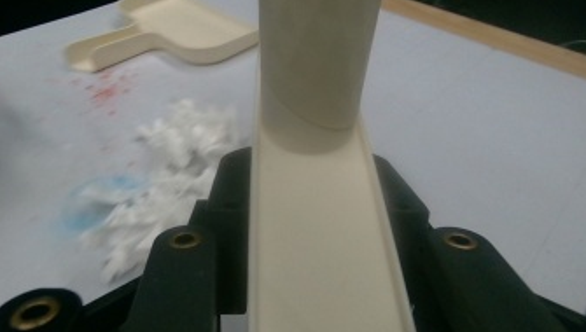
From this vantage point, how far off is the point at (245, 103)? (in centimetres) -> Approximately 32.3 centimetres
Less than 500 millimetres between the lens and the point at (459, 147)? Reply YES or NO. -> YES
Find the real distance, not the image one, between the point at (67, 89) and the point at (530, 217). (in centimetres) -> Approximately 37.7 centimetres
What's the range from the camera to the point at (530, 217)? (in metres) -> Approximately 0.249 metres
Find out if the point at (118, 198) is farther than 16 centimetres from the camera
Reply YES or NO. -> YES
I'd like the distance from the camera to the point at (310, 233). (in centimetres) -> Approximately 7.8 centimetres
